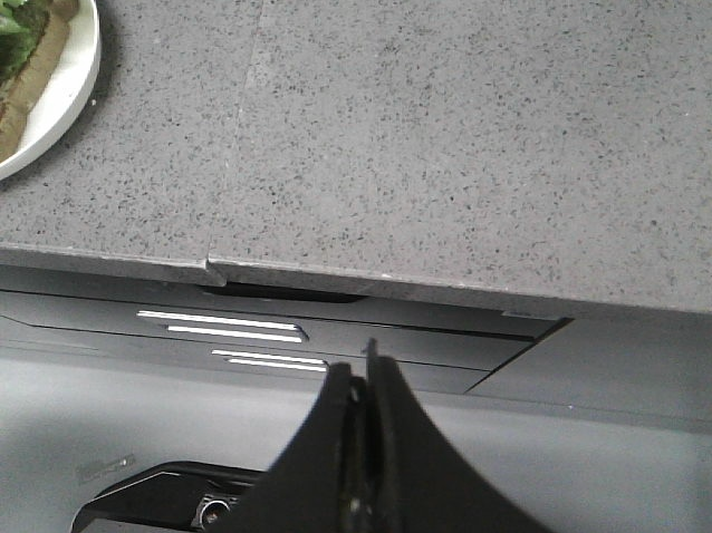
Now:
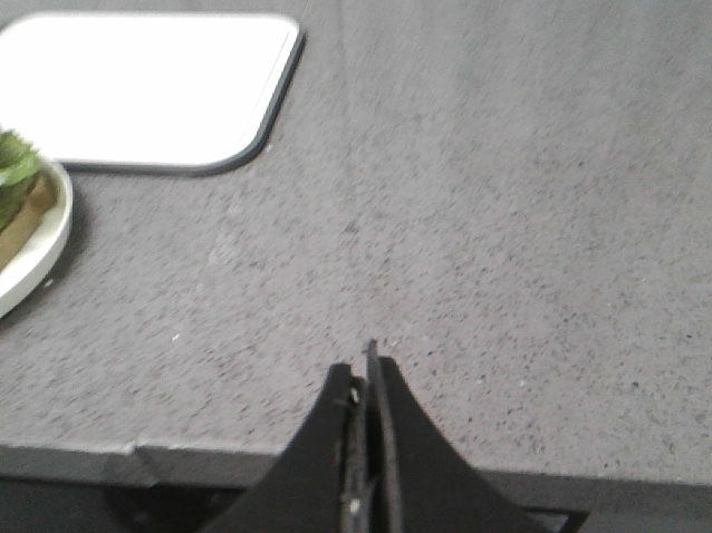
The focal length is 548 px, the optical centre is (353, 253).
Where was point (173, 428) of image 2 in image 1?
[238, 249]
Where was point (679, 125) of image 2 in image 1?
out of view
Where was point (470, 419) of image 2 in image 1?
[497, 250]
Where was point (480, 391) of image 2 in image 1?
[508, 225]
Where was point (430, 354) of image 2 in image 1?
[465, 187]
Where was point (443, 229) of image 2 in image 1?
[488, 49]
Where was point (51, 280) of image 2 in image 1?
[95, 99]
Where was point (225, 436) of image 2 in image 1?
[284, 258]
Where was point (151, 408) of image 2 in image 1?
[215, 231]
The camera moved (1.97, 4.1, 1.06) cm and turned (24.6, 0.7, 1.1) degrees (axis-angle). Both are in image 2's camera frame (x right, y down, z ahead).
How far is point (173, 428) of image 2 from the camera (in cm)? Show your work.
In image 1: (238, 249)
Lens distortion: small
With the camera's turn undone = (238, 249) rotated by (-24.6, -0.7, -1.1) degrees = (222, 502)
Disparity in y = 502 − 428 = 74 px
Pixels from centre = 502 − 253 = 249 px
Depth = (focal length × move down − pixels from centre × move ahead) / disparity = (548 × 4.1 − 249 × 1.06) / 74 = (2246.8 − 263.94) / 74 = 1982.86 / 74 = 26.8 cm
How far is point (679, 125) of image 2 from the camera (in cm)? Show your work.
In image 1: out of view, so can't triangulate
Estimated depth ≈ 40.7 cm
